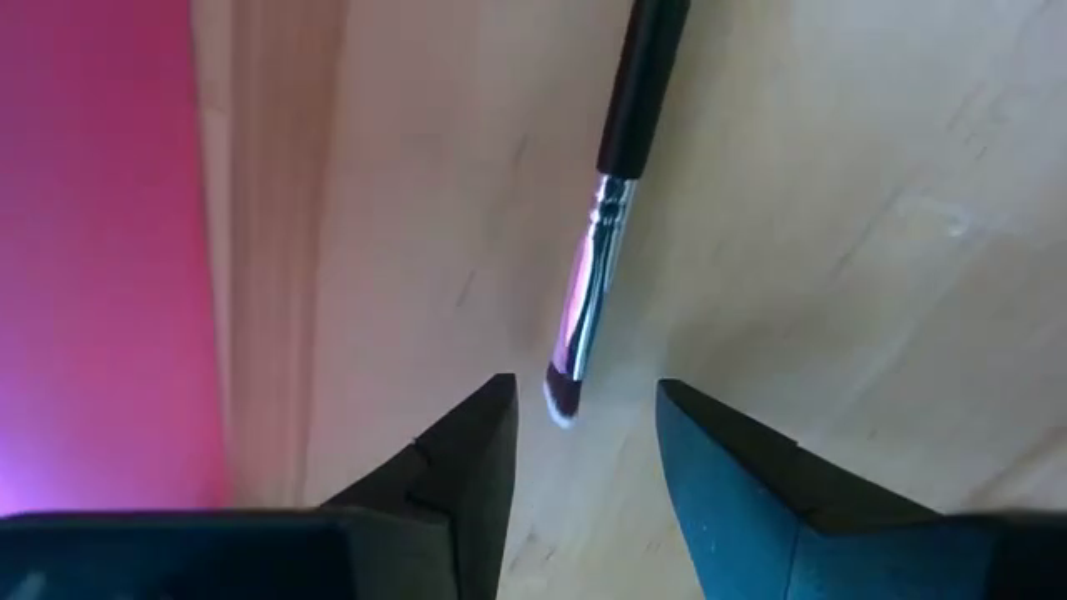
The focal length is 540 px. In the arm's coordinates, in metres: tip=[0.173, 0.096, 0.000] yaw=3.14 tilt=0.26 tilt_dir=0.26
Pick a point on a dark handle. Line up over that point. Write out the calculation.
Dark handle: pixel (636, 107)
Where the gripper would land: (590, 391)
Error right in the picture ≈ 0.006 m
Error up in the picture ≈ 0.056 m
Picture right, in the arm's axes = (cos(yaw), sin(yaw)) = (cos(3.14), sin(3.14)) = (-1.000, 0.002)
Picture up, in the arm's axes = (-sin(yaw), cos(yaw)) = (-0.002, -1.000)
Move = error right × picture right + error up × picture up = 0.006 × (-1.000, 0.002) + 0.056 × (-0.002, -1.000) = (-0.006, -0.056) m
New position = tip + move = (0.173, 0.096) + (-0.006, -0.056) = (0.167, 0.040) m
Distance to move = √((-0.006)² + (-0.056)²) = 0.056 m
Already lined up (within 0.02 m)? 0.056 ≥ 0.02, so no
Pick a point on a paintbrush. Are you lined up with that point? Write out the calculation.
Paintbrush: pixel (591, 290)
Where the gripper would land: (590, 391)
Error right in the picture ≈ 0.000 m
Error up in the picture ≈ 0.024 m
Picture right, in the arm's axes = (cos(yaw), sin(yaw)) = (cos(3.14), sin(3.14)) = (-1.000, 0.002)
Picture up, in the arm's axes = (-sin(yaw), cos(yaw)) = (-0.002, -1.000)
Move = error right × picture right + error up × picture up = 0.000 × (-1.000, 0.002) + 0.024 × (-0.002, -1.000) = (0.000, -0.024) m
New position = tip + move = (0.173, 0.096) + (0.000, -0.024) = (0.173, 0.072) m
Distance to move = √(0.000² + (-0.024)²) = 0.024 m
Lined up (within 0.02 m)? 0.024 ≥ 0.02, so no
